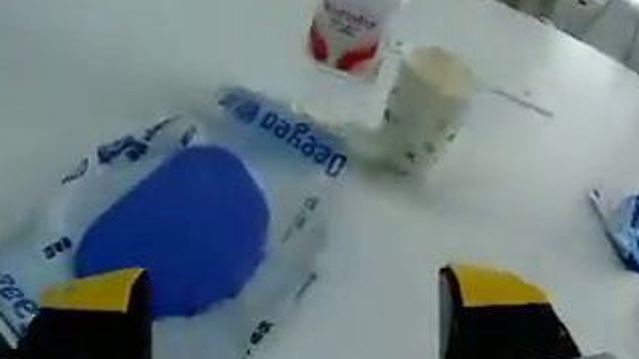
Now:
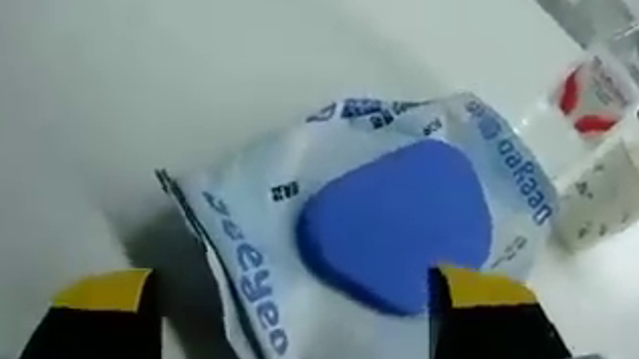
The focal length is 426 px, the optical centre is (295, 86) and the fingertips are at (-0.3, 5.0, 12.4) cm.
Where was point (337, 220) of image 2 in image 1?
[109, 252]
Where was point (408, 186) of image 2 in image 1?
[172, 198]
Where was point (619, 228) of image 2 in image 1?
[447, 136]
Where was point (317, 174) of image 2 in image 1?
[82, 222]
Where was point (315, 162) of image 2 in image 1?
[79, 213]
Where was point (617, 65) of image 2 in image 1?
out of view
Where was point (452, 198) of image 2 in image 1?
[219, 191]
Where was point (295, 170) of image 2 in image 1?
[62, 227]
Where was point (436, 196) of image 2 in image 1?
[203, 196]
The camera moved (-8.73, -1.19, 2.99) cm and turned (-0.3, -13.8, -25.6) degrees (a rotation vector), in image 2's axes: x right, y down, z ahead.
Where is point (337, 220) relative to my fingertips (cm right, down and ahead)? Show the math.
Same point in image 1: (109, 252)
Lens distortion: too large to triangulate
Depth ≈ 16.0 cm
Right of the camera ≈ 1.6 cm
Down from the camera ≈ 5.3 cm
From the fingertips = (right, down, depth) - fingertips = (1.6, 5.3, 16.0) - (-0.3, 5.0, 12.4) = (1.9, 0.3, 3.6) cm
Is that point where the fingertips would close? no
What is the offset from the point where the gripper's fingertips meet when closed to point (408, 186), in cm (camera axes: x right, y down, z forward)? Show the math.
Same point in image 1: (172, 198)
Lens distortion: too large to triangulate
Depth ≈ 18.5 cm
Right of the camera ≈ 5.1 cm
Down from the camera ≈ 4.6 cm
From the fingertips = (right, down, depth) - fingertips = (5.1, 4.6, 18.5) - (-0.3, 5.0, 12.4) = (5.4, -0.4, 6.1) cm
Is that point where the fingertips would close? no
